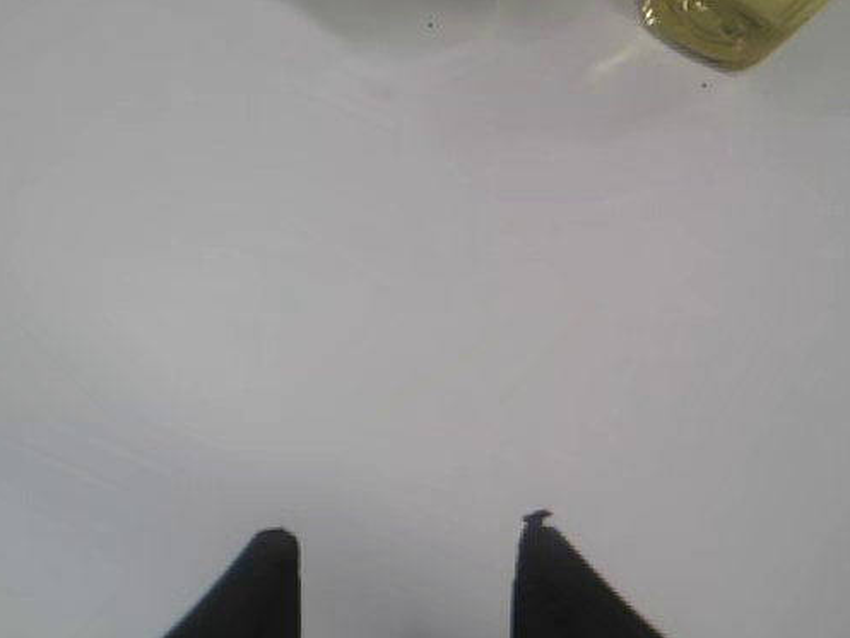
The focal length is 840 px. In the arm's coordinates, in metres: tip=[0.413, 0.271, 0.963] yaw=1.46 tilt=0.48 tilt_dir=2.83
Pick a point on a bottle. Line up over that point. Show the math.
Bottle: pixel (729, 26)
Spot straight below the gripper: (344, 506)
Gap right in the picture ≈ 0.148 m
Gap up in the picture ≈ 0.189 m
Picture right, in the arm's axes = (cos(yaw), sin(yaw)) = (cos(1.46), sin(1.46)) = (0.111, 0.994)
Picture up, in the arm's axes = (-sin(yaw), cos(yaw)) = (-0.994, 0.111)
Move = gap right × picture right + gap up × picture up = 0.148 × (0.111, 0.994) + 0.189 × (-0.994, 0.111) = (-0.171, 0.168) m
Target = tip + move = (0.413, 0.271) + (-0.171, 0.168) = (0.242, 0.439) m
Length of the move = √((-0.171)² + 0.168²) = 0.240 m
Lined up before moving (within 0.02 m)? 0.240 ≥ 0.02, so no
